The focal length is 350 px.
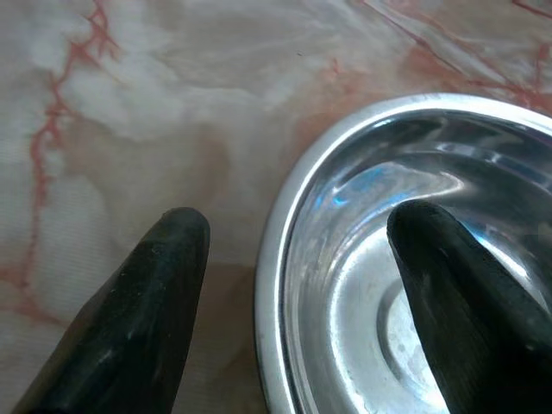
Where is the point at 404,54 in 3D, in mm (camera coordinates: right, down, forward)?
(101, -121, 278)

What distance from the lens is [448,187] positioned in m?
0.149

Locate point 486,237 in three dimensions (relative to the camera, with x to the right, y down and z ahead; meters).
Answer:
(0.092, 0.013, 0.154)

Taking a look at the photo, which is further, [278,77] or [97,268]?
[278,77]

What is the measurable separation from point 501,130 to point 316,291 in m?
0.092

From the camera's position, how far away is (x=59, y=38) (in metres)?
0.177

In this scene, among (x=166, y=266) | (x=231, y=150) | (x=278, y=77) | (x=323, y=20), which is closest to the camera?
(x=166, y=266)

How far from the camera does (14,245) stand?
0.117m

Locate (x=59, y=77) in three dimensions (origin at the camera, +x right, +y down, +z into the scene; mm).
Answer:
(-102, -61, 163)

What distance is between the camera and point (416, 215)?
0.297 ft

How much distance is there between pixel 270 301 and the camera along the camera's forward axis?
0.081m

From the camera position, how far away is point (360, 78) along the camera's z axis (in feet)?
0.779

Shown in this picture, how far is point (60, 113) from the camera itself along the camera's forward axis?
5.96 inches

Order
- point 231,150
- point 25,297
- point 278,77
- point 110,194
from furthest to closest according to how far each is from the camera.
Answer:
point 278,77 → point 231,150 → point 110,194 → point 25,297

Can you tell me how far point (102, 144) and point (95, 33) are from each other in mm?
80

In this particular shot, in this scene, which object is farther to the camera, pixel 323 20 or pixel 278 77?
pixel 323 20

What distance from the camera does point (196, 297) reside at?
87mm

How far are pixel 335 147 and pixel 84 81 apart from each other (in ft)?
0.426

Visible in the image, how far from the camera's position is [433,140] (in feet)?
0.441

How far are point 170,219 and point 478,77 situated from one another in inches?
12.04

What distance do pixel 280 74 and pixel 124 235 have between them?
0.448 ft

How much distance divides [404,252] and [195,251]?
0.055 m

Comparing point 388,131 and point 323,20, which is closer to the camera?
point 388,131
